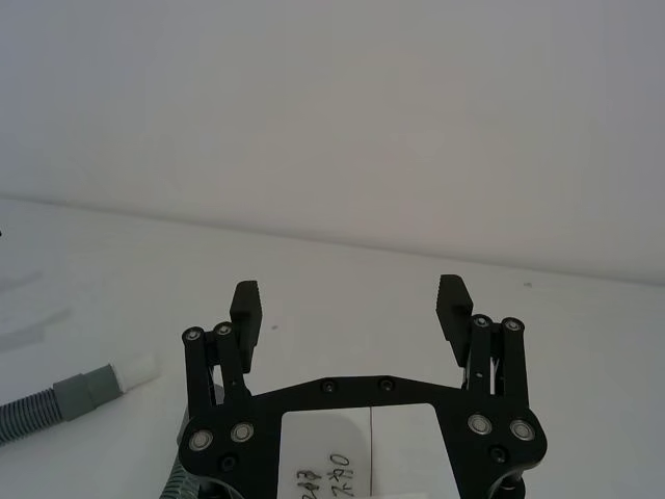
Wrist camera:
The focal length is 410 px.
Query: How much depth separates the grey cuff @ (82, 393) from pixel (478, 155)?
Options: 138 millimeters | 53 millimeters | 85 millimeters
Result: 138 millimeters
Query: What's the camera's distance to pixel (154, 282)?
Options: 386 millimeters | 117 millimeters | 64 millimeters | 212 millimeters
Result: 386 millimeters
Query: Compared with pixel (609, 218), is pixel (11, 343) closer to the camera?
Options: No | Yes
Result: Yes
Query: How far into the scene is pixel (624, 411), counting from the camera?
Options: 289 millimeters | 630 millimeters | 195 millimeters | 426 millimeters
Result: 289 millimeters
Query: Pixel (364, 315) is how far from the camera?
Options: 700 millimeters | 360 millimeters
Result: 360 millimeters
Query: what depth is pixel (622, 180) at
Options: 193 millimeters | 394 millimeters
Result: 394 millimeters
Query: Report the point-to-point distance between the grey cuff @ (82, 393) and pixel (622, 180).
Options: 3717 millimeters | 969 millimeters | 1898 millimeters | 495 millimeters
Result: 495 millimeters
